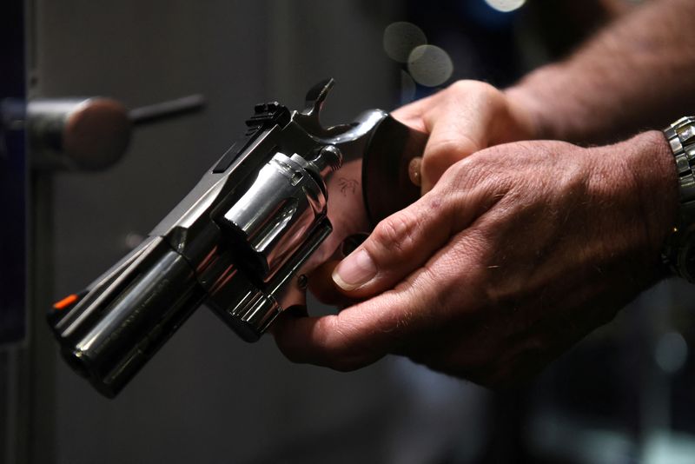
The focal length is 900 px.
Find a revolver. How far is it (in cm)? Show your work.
Location: (241, 235)
Endpoints: (67, 361), (400, 123)
Span in pixels = sqrt((400 - 67)^2 + (361 - 123)^2) = 409 px
Actual span ≈ 16.2 cm
Distance = focal length * actual span / span in pixels = 900 * 16.2 / 409 = 35.6 cm
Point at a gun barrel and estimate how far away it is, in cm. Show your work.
Location: (129, 318)
Endpoints: (77, 370), (185, 261)
Span in pixels = sqrt((185 - 77)^2 + (370 - 261)^2) = 153 px
Actual span ≈ 5.6 cm
Distance = focal length * actual span / span in pixels = 900 * 5.6 / 153 = 32.9 cm
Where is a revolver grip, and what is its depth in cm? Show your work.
Location: (390, 169)
Endpoints: (374, 225), (400, 122)
Span in pixels = sqrt((400 - 374)^2 + (225 - 122)^2) = 106 px
Actual span ≈ 4.9 cm
Distance = focal length * actual span / span in pixels = 900 * 4.9 / 106 = 41.6 cm
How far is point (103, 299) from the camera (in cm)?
32.7
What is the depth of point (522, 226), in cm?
37.7
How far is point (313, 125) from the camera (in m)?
0.390
